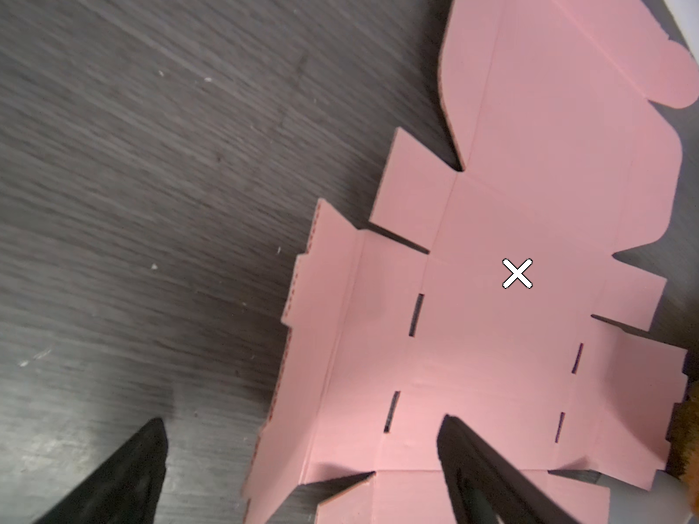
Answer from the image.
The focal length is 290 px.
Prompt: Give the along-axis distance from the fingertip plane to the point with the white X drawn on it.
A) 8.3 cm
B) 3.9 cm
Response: A

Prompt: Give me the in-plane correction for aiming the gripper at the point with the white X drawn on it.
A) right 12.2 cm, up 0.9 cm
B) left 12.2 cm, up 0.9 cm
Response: A

